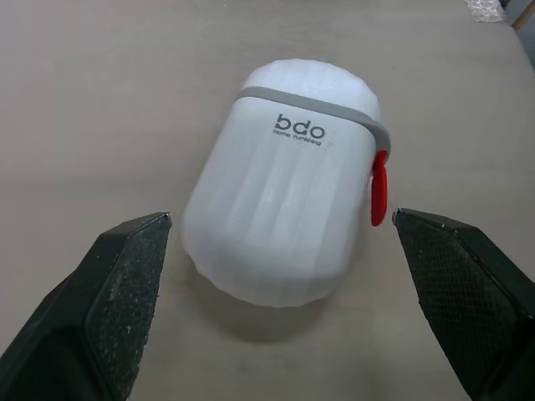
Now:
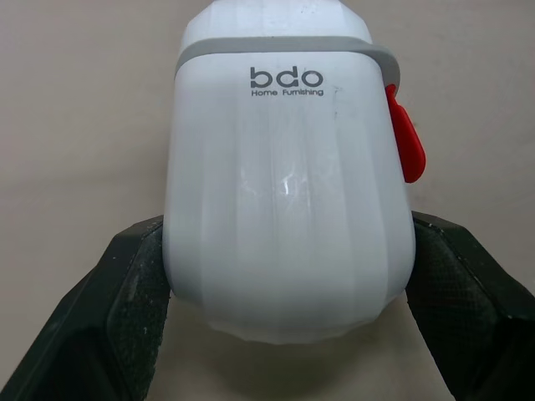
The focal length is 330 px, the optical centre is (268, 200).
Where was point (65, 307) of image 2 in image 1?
on the gripper
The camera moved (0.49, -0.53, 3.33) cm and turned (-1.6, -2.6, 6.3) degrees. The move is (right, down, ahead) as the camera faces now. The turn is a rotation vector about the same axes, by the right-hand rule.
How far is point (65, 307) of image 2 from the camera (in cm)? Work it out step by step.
In image 1: it moves with the camera, so can't triangulate
Estimated depth ≈ 5.8 cm
